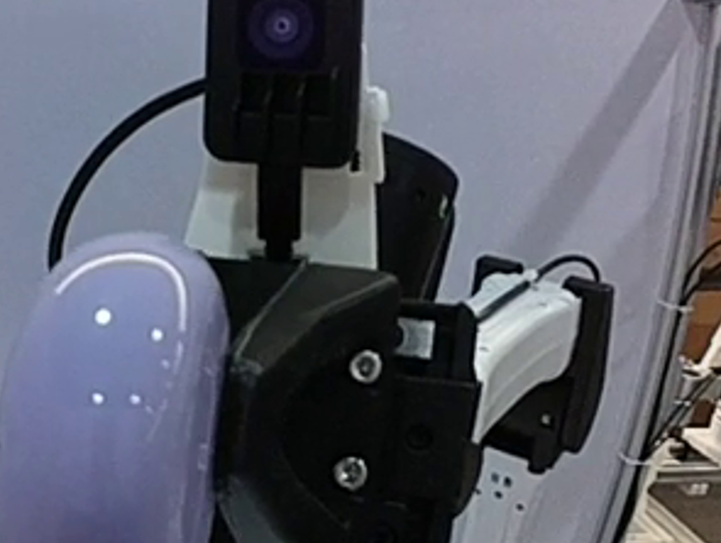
In this image, the depth of the surface at x=306, y=370 is roughly 13.6 centimetres.
The surface at x=570, y=536 lies at roughly 94.7 centimetres from the camera.
The distance separating the surface at x=211, y=81 and the surface at x=306, y=370 is roughly 8.5 centimetres.
The camera sees the surface at x=389, y=289 at a depth of 16.9 centimetres.
In the depth comparison of the surface at x=377, y=458 and the surface at x=20, y=478, the closer one is the surface at x=20, y=478.
Seen from the camera, the surface at x=37, y=390 lies at a depth of 7.5 centimetres.
The distance between the lens and the surface at x=211, y=81 is 19.0 centimetres.
